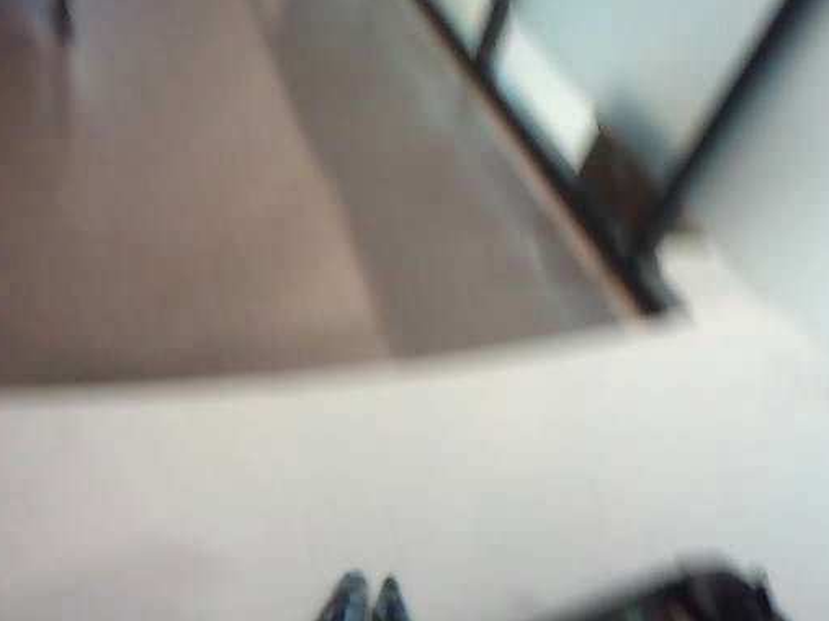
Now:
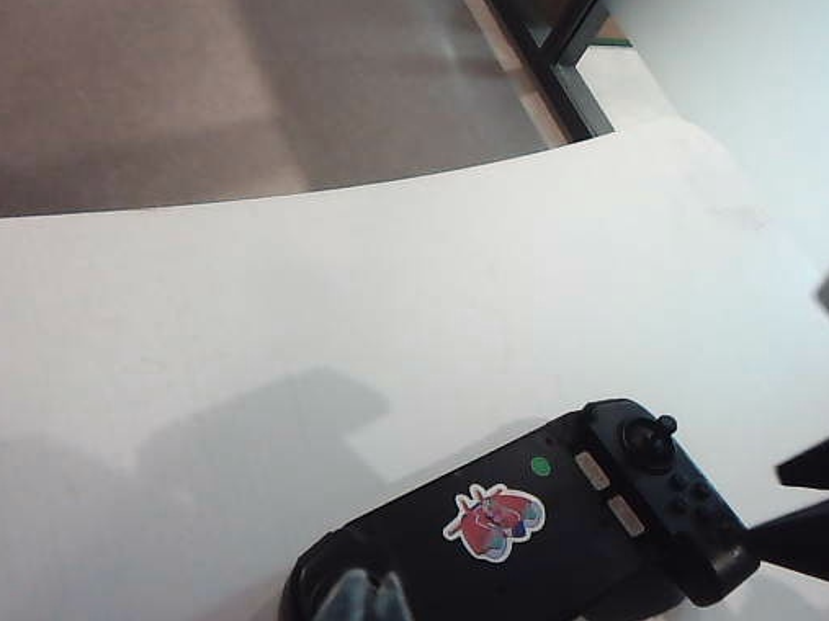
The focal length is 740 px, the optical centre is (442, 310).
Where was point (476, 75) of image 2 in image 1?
[557, 271]
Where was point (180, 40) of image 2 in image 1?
[294, 248]
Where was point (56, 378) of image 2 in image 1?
[201, 523]
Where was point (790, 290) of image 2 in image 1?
out of view
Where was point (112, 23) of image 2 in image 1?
[237, 237]
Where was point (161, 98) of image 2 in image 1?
[274, 298]
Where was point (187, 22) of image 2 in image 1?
[300, 233]
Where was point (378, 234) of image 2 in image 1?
[474, 403]
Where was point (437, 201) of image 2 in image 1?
[526, 374]
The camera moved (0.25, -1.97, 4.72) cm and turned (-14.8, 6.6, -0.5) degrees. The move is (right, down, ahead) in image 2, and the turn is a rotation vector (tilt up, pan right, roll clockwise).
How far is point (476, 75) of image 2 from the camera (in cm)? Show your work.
Same point in image 1: (557, 271)
Lens distortion: small
Corrected for the turn = (557, 271) rotated by (14.8, -6.6, 0.5) degrees = (475, 74)
Disparity in x = 475 - 476 = -1 px, too small to triangulate
Depth by eye ~ 164.2 cm
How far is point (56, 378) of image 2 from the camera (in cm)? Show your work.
Same point in image 1: (201, 523)
Lens distortion: small
Corrected for the turn = (201, 523) rotated by (14.8, -6.6, 0.5) degrees = (113, 329)
Disparity in x = 113 - 56 = 57 px
Pixels from centre = 113 - 442 = -329 px
Depth = (focal length * move right - pixels from centre * move ahead) / disparity = (740 * 0.25 - (-329) * 4.72) / 57 = (185 - (-1552.88)) / 57 = 1737.88 / 57 = 30.5 cm
